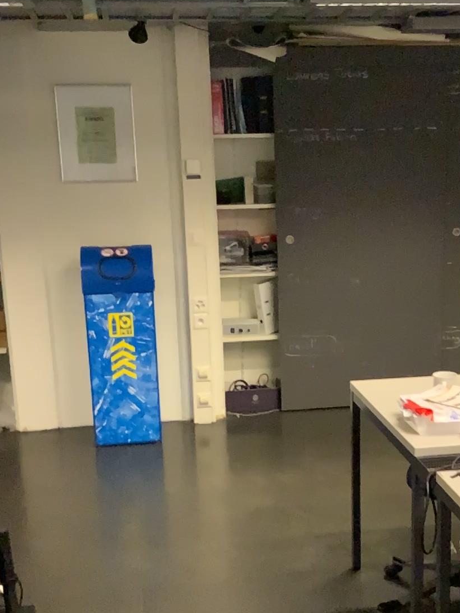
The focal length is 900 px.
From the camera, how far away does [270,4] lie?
11.3 ft

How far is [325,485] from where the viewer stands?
4.26 m

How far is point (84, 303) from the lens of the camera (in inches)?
192

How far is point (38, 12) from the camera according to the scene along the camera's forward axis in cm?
368

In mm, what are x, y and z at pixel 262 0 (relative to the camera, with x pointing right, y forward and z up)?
(121, 3383, 1116)

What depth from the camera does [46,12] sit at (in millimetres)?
3691

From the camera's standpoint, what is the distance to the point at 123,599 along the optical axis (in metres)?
3.17

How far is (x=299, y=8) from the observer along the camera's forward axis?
356 centimetres

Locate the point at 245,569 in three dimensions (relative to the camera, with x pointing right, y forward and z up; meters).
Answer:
(0.06, 3.36, -1.00)

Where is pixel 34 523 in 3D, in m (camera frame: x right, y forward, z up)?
(-0.86, 3.93, -0.95)

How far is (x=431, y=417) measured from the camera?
8.61 feet

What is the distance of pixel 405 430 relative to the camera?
2576mm
